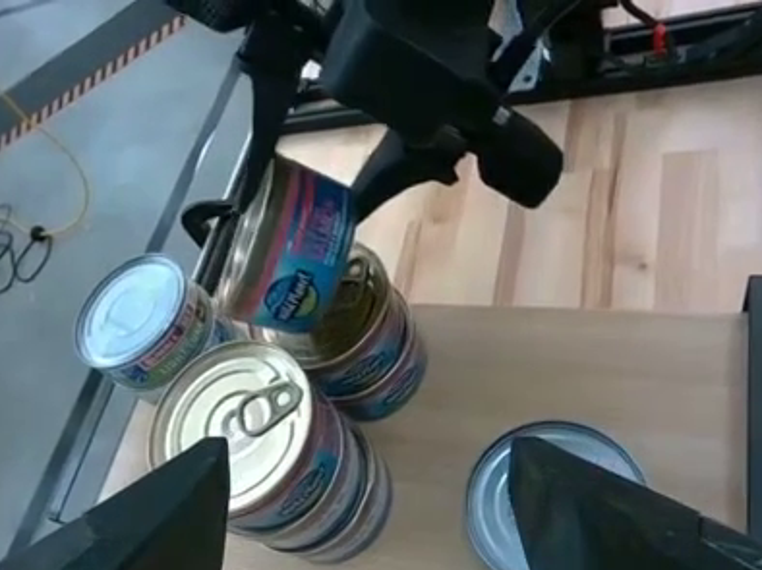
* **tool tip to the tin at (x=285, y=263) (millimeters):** 186
